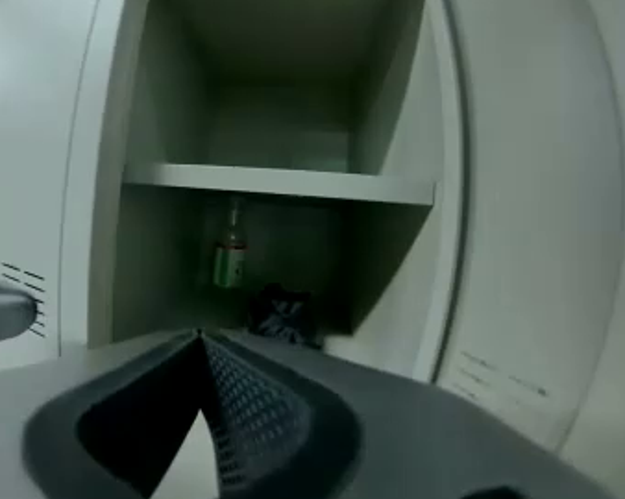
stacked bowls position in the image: not in this picture
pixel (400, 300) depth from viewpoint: 28.6 centimeters
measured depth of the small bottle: 50.1 centimeters
